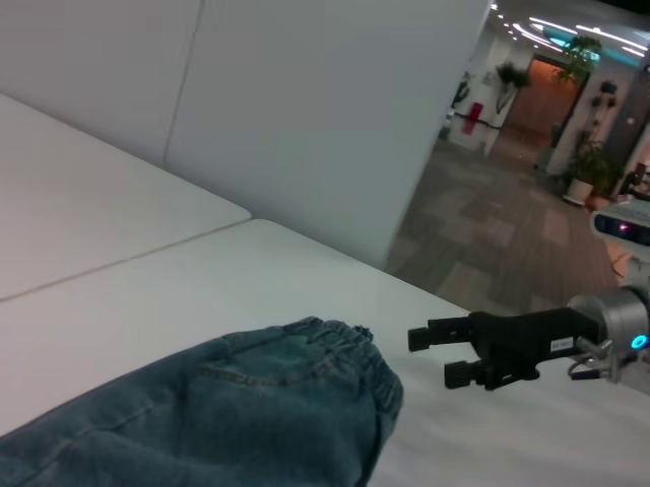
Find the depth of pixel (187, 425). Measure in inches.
Approx. 16.3 in.
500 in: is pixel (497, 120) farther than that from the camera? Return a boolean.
False
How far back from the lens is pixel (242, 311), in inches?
Approx. 24.5 in.
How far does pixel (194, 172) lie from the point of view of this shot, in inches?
Approx. 38.4 in.
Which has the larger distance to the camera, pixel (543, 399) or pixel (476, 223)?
Pixel (476, 223).
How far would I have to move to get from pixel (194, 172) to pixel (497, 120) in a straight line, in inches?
Approx. 200.0 in.
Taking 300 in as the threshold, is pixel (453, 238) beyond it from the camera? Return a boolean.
False
